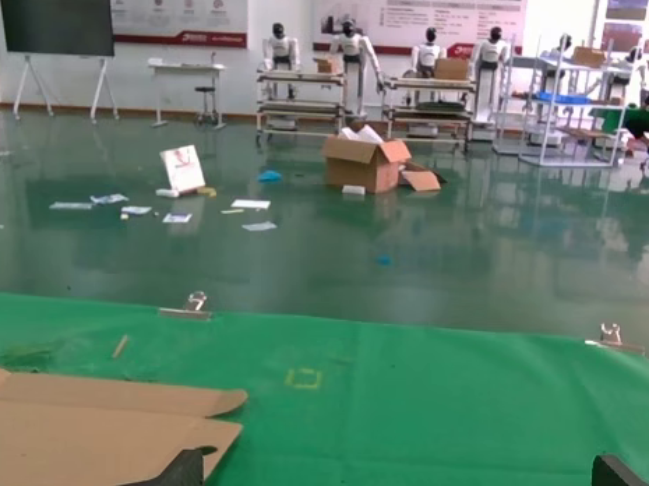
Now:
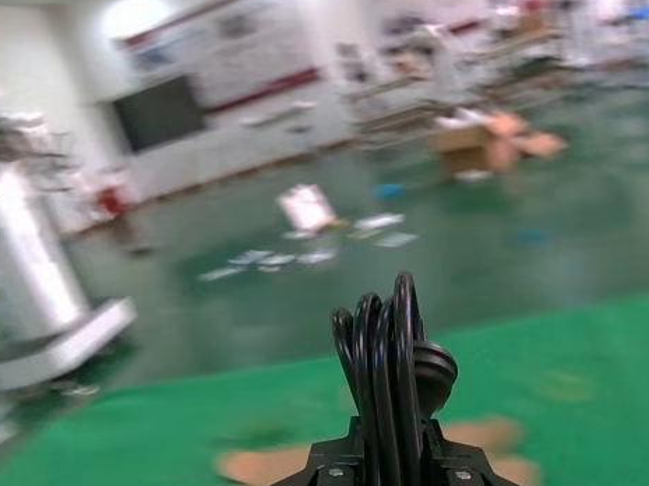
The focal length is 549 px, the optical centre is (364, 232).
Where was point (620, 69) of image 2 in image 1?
[512, 137]
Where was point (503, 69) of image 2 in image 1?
[414, 101]
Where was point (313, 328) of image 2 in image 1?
[148, 286]
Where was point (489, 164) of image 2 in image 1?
[369, 182]
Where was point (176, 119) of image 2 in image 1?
[78, 32]
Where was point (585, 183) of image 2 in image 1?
[448, 228]
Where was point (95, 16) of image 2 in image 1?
out of view
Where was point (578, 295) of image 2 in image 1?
[404, 324]
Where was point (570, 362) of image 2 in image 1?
[321, 361]
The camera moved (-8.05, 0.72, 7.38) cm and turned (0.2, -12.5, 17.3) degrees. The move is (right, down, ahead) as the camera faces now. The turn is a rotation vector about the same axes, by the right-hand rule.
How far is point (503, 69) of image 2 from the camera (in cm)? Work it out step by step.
Match in image 1: (414, 101)
Lens distortion: small
Corrected for the turn = (414, 101) rotated by (-0.2, 12.5, -17.3) degrees = (494, 71)
Shift in x = 494 - 503 = -9 px, too small to triangulate
Depth ≈ 634.0 cm
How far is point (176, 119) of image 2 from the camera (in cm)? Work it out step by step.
Match in image 1: (78, 32)
Lens distortion: small
Corrected for the turn = (78, 32) rotated by (-0.2, 12.5, -17.3) degrees = (175, 121)
Shift in y = 121 - 119 = 2 px, too small to triangulate
Depth ≈ 748.1 cm
